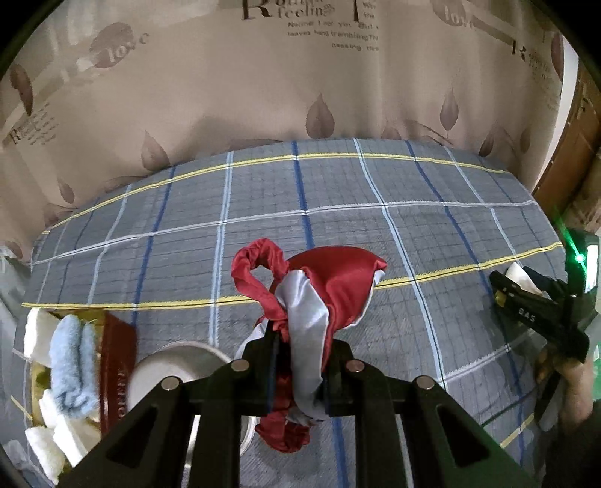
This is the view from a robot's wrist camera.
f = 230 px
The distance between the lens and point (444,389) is 15.2 centimetres.
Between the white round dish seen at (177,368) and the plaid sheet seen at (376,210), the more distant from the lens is the plaid sheet.
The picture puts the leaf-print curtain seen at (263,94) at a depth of 27.4 centimetres.
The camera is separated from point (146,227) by 28.1 centimetres.
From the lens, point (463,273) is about 21.8 centimetres away.
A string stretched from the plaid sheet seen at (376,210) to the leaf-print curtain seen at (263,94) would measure 23.5 centimetres.
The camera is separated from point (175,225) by 27.9 centimetres.
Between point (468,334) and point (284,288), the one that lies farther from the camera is point (468,334).
